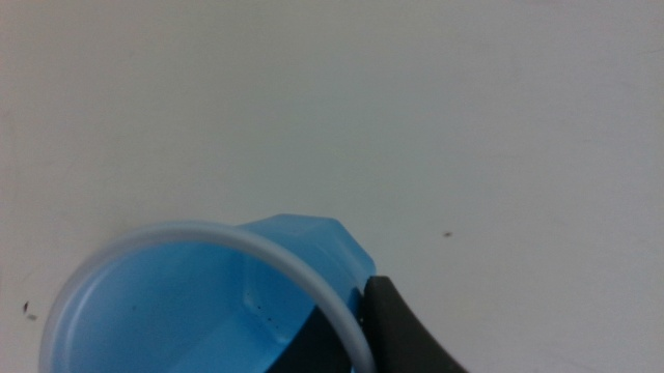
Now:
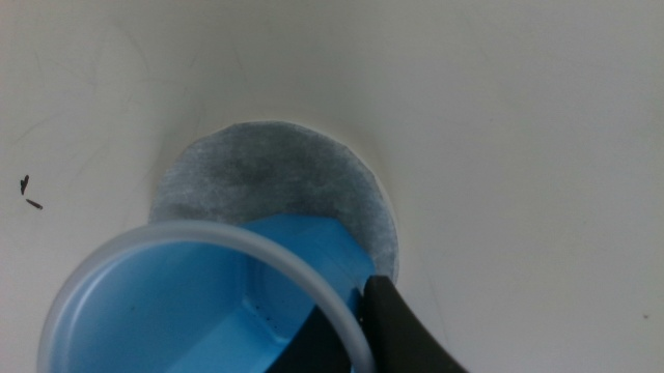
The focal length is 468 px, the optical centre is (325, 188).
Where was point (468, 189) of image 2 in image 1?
hidden
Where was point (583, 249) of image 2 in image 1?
hidden
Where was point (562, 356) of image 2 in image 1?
hidden
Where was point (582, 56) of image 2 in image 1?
[284, 199]
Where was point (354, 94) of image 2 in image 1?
[185, 238]
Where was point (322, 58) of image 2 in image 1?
[167, 224]
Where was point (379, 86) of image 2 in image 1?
[196, 232]
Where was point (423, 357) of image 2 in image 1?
on the gripper
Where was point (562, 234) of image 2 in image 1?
hidden
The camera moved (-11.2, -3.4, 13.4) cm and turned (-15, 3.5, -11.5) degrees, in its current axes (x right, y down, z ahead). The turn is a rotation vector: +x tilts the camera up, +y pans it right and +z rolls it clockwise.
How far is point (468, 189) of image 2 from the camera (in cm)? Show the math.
Match in image 1: hidden, so can't triangulate
Depth ~ 15.2 cm
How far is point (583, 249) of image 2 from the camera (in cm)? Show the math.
Match in image 1: hidden, so can't triangulate
Depth ~ 15.1 cm
